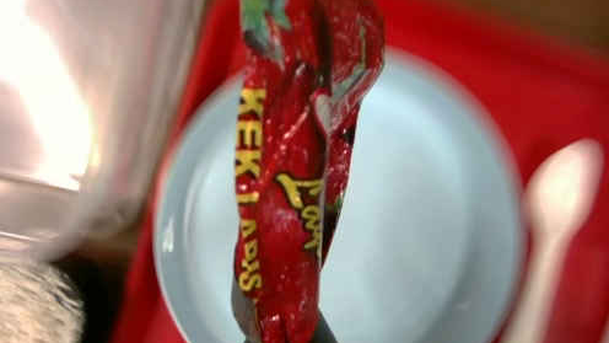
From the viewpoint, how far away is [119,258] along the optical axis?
206 mm

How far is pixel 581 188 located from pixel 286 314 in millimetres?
237

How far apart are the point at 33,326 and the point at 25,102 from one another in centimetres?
11.7

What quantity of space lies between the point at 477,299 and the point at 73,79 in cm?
24.8

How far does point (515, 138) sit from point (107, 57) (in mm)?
235

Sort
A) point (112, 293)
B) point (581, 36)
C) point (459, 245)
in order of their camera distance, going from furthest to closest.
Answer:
point (581, 36), point (459, 245), point (112, 293)

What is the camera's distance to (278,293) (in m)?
0.063

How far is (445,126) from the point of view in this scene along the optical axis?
0.710 feet

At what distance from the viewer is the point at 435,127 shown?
0.218 metres

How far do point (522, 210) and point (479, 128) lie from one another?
0.194 feet

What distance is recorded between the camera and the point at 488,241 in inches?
8.63

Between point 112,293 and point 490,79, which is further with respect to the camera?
point 490,79

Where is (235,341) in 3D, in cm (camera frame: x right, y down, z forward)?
(-3.7, 9.0, 20.8)

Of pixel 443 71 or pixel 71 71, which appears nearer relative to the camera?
pixel 71 71

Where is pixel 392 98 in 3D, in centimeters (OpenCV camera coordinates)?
(4.8, -3.9, 21.8)

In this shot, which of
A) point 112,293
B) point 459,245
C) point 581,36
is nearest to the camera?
point 112,293

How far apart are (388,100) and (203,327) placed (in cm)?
15.5

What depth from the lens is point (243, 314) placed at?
6.6 centimetres

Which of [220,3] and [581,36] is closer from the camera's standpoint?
[220,3]

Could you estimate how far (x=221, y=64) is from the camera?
212 mm

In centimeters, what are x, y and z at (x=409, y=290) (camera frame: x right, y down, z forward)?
(5.8, 6.6, 22.1)

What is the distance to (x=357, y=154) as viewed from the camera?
22.2cm

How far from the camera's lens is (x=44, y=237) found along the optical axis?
0.666 ft
